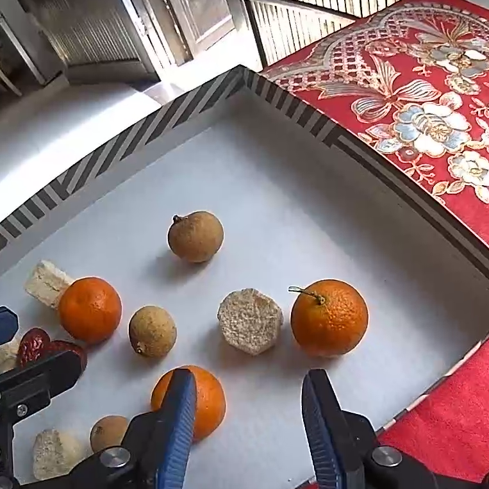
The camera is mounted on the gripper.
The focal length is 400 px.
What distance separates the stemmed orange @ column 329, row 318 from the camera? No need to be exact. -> 15 cm.
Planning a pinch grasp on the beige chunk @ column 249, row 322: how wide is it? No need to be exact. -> 3 cm.
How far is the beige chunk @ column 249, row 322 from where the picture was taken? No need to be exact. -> 17 cm.
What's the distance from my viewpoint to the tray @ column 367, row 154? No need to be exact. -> 18 cm.
